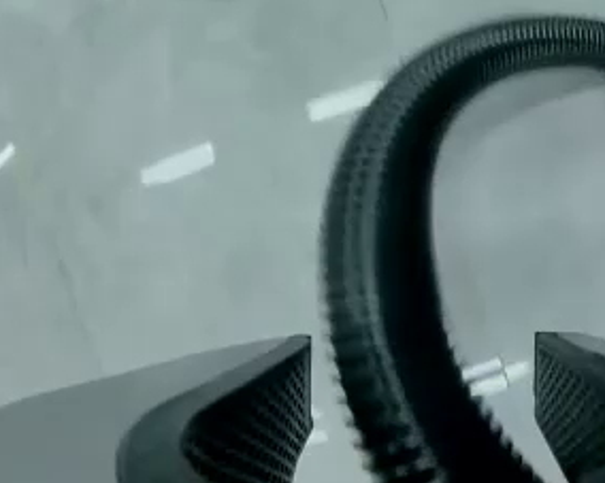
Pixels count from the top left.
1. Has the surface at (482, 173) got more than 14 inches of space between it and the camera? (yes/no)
no
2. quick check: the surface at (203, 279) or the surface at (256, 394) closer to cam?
the surface at (256, 394)
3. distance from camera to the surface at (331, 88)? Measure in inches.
9.3 inches
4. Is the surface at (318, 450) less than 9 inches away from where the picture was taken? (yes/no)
no
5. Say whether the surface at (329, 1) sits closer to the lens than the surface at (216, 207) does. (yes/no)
yes
